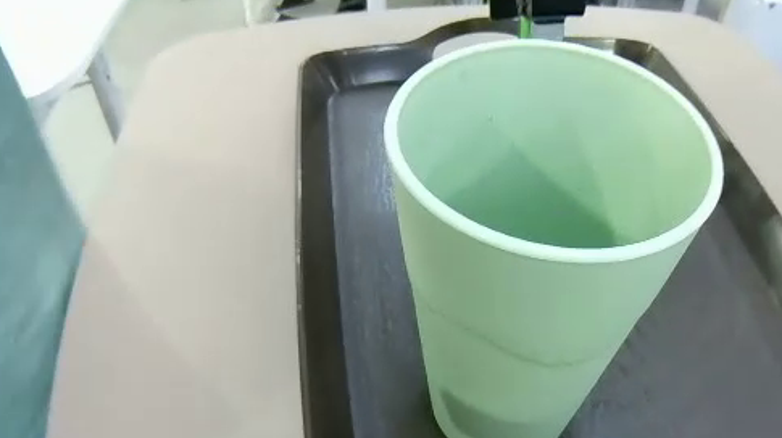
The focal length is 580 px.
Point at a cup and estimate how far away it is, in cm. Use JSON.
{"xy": [544, 258], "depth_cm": 12.1}
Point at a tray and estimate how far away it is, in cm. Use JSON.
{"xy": [737, 390], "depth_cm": 28.6}
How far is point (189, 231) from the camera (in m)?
0.330
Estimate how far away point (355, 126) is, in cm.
38.7
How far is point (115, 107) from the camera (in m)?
0.748
